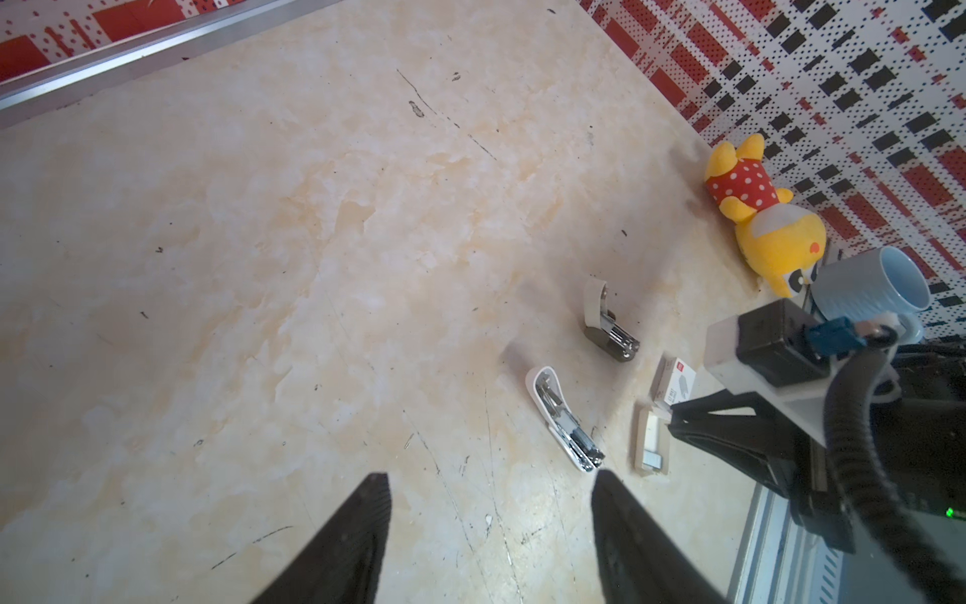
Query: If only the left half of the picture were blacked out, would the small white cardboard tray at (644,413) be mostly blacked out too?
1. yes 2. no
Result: 2
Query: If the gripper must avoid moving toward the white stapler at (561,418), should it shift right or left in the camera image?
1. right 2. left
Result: 2
